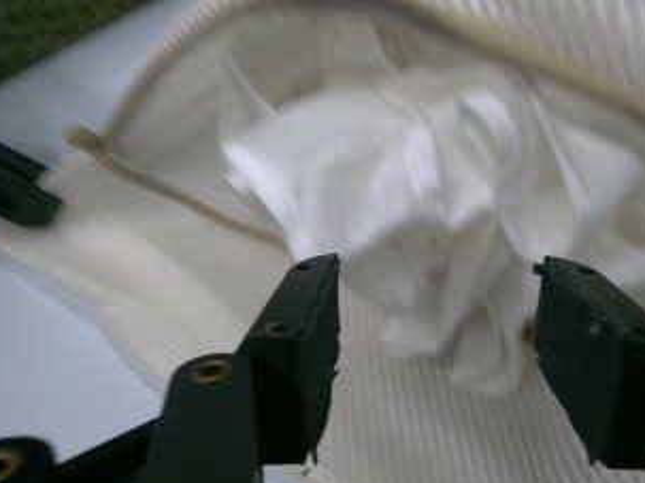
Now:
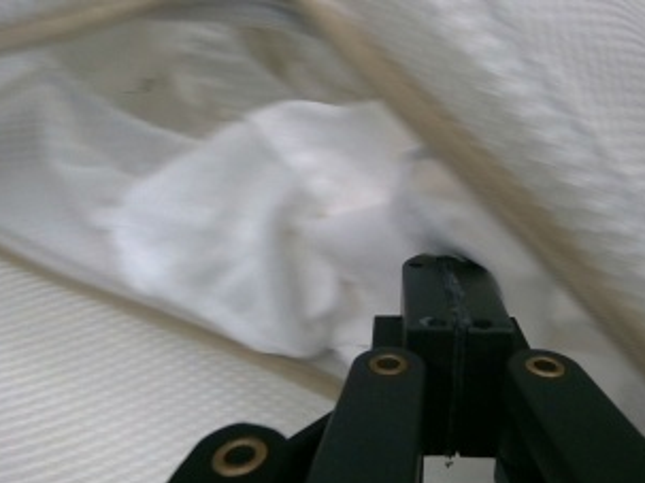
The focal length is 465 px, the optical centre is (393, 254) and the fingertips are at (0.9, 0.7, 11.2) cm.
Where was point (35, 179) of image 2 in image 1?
[217, 159]
